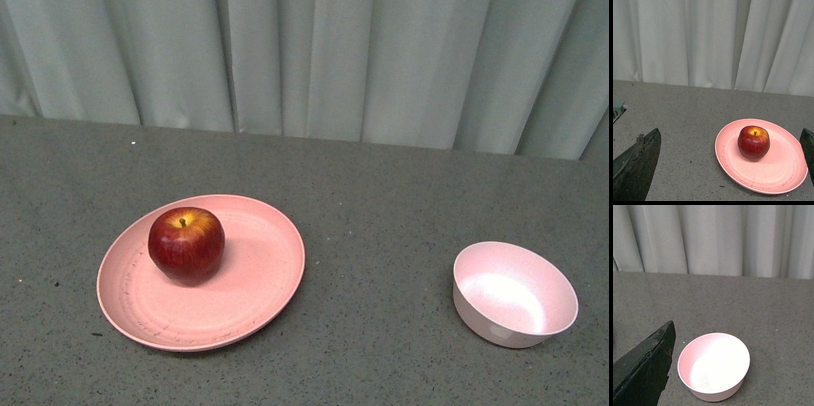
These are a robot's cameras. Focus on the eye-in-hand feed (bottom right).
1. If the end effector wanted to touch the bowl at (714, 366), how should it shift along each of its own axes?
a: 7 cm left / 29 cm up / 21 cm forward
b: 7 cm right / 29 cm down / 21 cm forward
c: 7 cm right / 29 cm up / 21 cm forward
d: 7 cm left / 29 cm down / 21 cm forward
d
